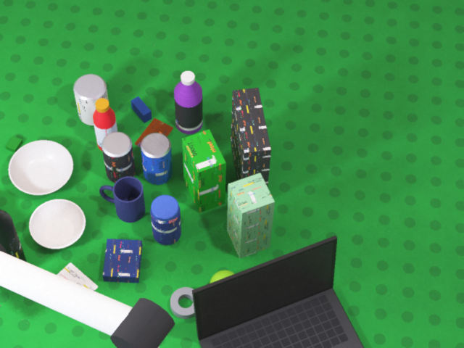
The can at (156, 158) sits 2.2 metres from the camera.
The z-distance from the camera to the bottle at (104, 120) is 2.2 metres.
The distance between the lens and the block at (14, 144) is 2.3 metres.
